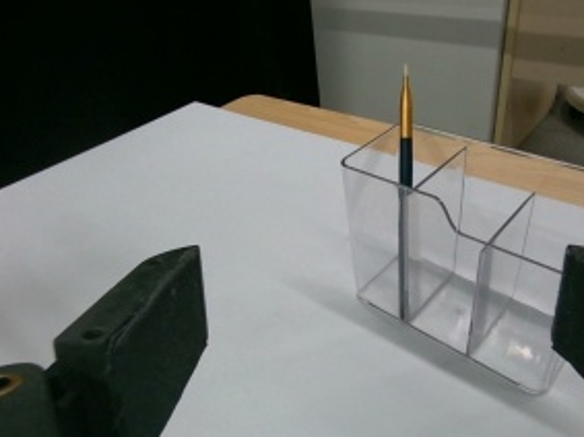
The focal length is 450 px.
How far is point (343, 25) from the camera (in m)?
1.560
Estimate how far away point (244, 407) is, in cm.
24.1
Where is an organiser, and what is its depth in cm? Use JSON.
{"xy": [461, 238], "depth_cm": 20.7}
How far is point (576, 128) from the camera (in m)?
1.711
